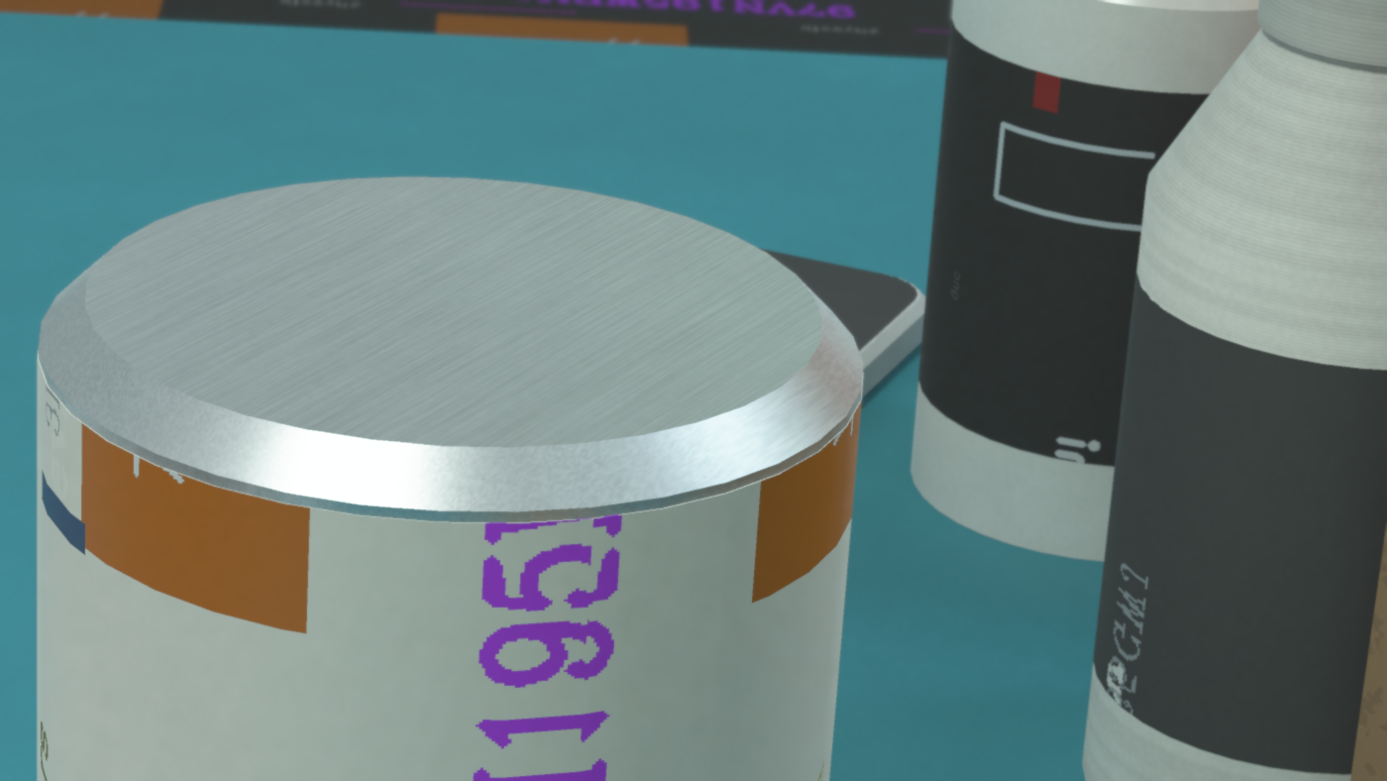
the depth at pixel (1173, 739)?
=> About 502 mm
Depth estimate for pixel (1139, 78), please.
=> About 559 mm
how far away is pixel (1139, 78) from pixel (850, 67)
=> About 239 mm
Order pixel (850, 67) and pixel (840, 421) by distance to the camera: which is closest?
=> Pixel (840, 421)
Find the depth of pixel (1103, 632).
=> About 514 mm
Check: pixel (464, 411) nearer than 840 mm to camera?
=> Yes
